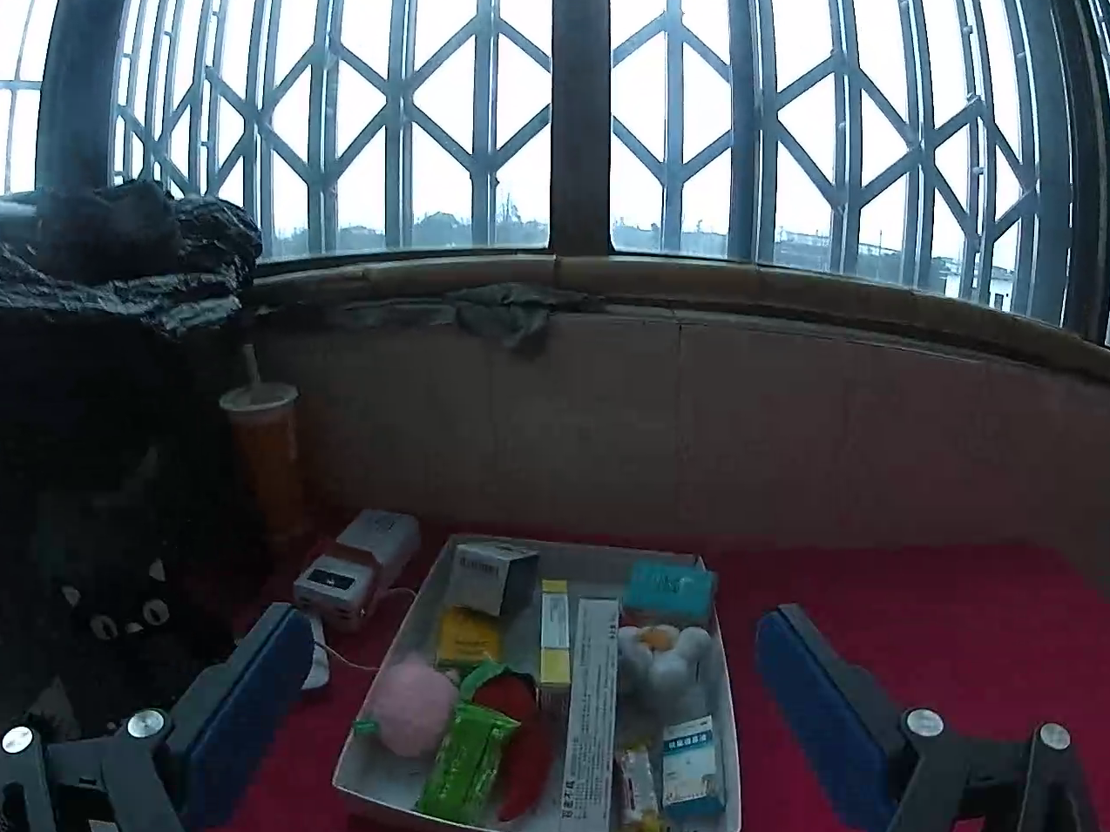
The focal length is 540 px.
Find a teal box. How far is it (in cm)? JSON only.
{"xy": [666, 589], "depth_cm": 43.8}
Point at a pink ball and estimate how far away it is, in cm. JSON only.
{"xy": [414, 704], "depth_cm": 33.3}
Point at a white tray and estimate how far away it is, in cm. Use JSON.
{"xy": [366, 772], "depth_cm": 30.6}
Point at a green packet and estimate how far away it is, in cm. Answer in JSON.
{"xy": [466, 763], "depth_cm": 30.7}
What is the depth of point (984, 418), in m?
0.51
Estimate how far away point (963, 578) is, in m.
0.51
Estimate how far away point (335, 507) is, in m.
0.65
